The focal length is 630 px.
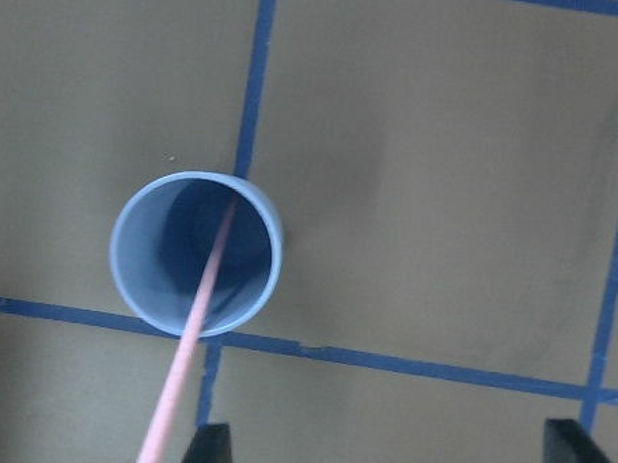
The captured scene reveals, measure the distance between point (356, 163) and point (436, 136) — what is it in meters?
0.052

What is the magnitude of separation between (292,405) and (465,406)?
0.112 metres

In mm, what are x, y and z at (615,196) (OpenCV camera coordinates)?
(190, -22, 382)

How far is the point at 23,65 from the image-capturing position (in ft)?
1.302

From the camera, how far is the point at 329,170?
39.3 centimetres

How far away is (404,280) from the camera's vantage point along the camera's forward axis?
398 millimetres

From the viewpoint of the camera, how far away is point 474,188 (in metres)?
0.388

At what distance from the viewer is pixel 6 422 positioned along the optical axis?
0.429 meters

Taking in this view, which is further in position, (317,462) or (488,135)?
(317,462)

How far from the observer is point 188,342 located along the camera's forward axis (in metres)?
0.290

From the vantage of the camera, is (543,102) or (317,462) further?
(317,462)

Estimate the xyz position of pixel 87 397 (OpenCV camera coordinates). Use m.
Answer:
(-0.144, 0.108, 0.423)

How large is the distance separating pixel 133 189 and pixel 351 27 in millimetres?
168

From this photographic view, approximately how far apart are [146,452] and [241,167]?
19.9 centimetres

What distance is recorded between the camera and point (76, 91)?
0.397 metres

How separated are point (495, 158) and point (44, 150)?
28.1 centimetres

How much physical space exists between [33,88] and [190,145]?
0.104 meters

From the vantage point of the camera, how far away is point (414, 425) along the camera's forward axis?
0.410m

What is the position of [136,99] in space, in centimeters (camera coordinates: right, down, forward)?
(-10.7, -8.2, 39.5)

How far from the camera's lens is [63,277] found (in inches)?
16.28
